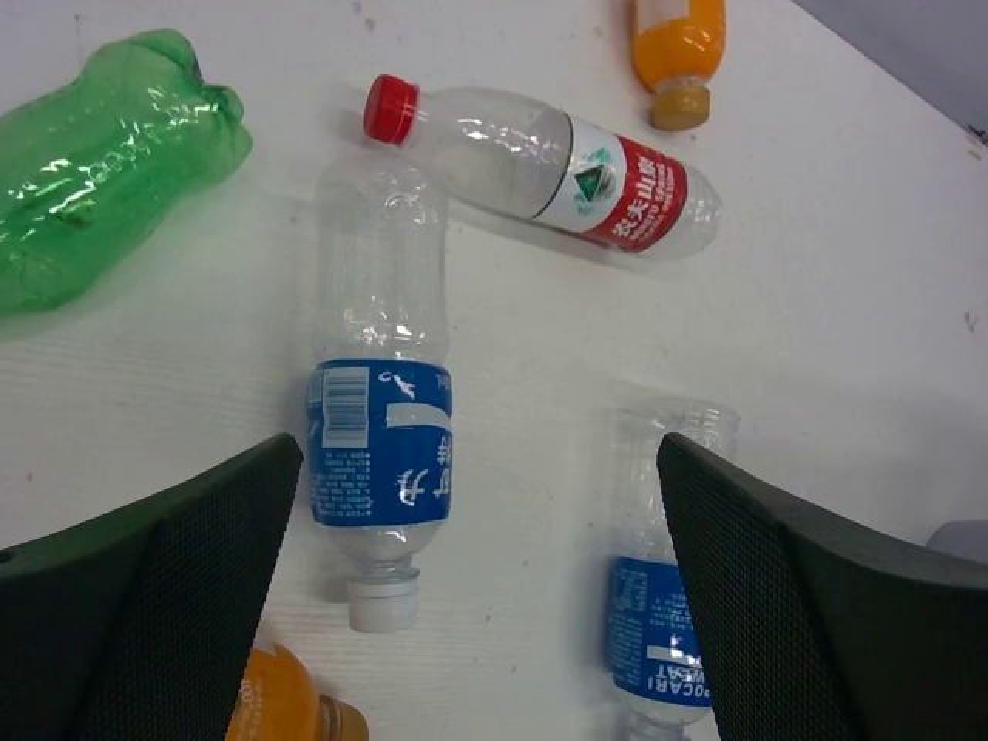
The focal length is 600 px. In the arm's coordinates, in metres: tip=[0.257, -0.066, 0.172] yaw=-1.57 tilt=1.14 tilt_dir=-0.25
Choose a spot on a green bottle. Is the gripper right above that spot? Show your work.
Green bottle: at (104, 153)
Where the gripper would land: (346, 490)
Gap right in the picture ~ -0.099 m
Gap up in the picture ~ 0.118 m
Picture right, in the arm's axes = (cos(yaw), sin(yaw)) = (cos(-1.57), sin(-1.57)) = (0.001, -1.000)
Picture up, in the arm's axes = (-sin(yaw), cos(yaw)) = (1.000, 0.001)
Move = gap right * picture right + gap up * picture up = -0.099 * (0.001, -1.000) + 0.118 * (1.000, 0.001) = (0.118, 0.099) m
New position = tip + move = (0.257, -0.066) + (0.118, 0.099) = (0.375, 0.033) m
Length of the move = sqrt(0.118**2 + 0.099**2) = 0.154 m
Lined up (within 0.02 m)? 0.154 >= 0.02, so no
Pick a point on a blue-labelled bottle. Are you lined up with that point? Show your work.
Blue-labelled bottle: at (378, 386)
Where the gripper would land: (346, 490)
Gap right in the picture ~ 0.008 m
Gap up in the picture ~ 0.042 m
Picture right, in the arm's axes = (cos(yaw), sin(yaw)) = (cos(-1.57), sin(-1.57)) = (0.001, -1.000)
Picture up, in the arm's axes = (-sin(yaw), cos(yaw)) = (1.000, 0.001)
Move = gap right * picture right + gap up * picture up = 0.008 * (0.001, -1.000) + 0.042 * (1.000, 0.001) = (0.042, -0.008) m
New position = tip + move = (0.257, -0.066) + (0.042, -0.008) = (0.299, -0.074) m
Length of the move = sqrt(0.042**2 + (-0.008)**2) = 0.043 m
Lined up (within 0.02 m)? 0.043 >= 0.02, so no
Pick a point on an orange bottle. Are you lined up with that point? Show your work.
Orange bottle: at (676, 42)
Where the gripper would land: (346, 490)
Gap right in the picture ~ 0.208 m
Gap up in the picture ~ 0.309 m
Picture right, in the arm's axes = (cos(yaw), sin(yaw)) = (cos(-1.57), sin(-1.57)) = (0.001, -1.000)
Picture up, in the arm's axes = (-sin(yaw), cos(yaw)) = (1.000, 0.001)
Move = gap right * picture right + gap up * picture up = 0.208 * (0.001, -1.000) + 0.309 * (1.000, 0.001) = (0.309, -0.208) m
New position = tip + move = (0.257, -0.066) + (0.309, -0.208) = (0.566, -0.274) m
Length of the move = sqrt(0.309**2 + (-0.208)**2) = 0.372 m
Lined up (within 0.02 m)? 0.372 >= 0.02, so no
